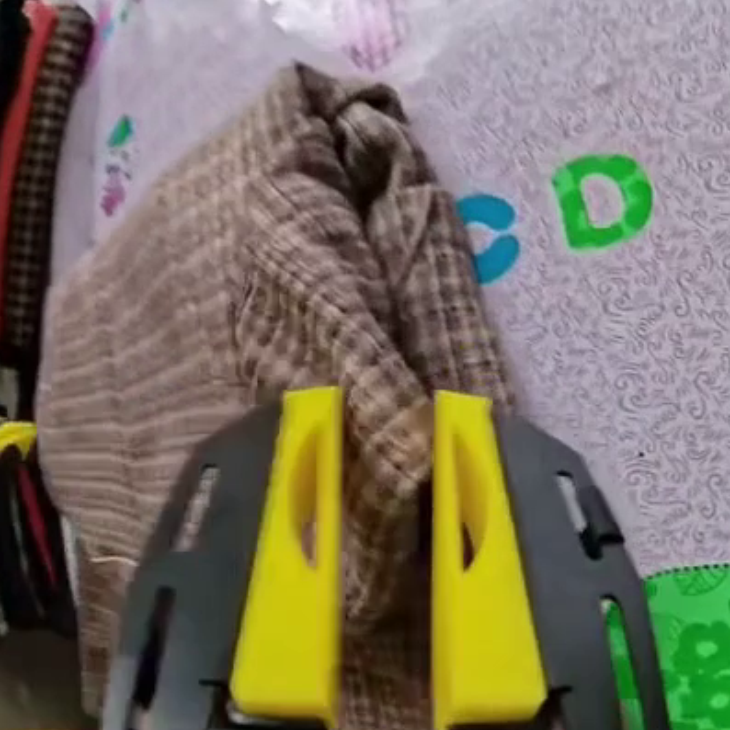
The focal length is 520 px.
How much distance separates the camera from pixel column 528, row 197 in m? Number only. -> 0.213
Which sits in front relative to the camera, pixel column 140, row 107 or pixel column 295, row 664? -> pixel column 295, row 664
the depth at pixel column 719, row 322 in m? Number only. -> 0.161
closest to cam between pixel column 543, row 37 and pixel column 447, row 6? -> pixel column 543, row 37
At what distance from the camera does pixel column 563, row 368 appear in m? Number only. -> 0.203
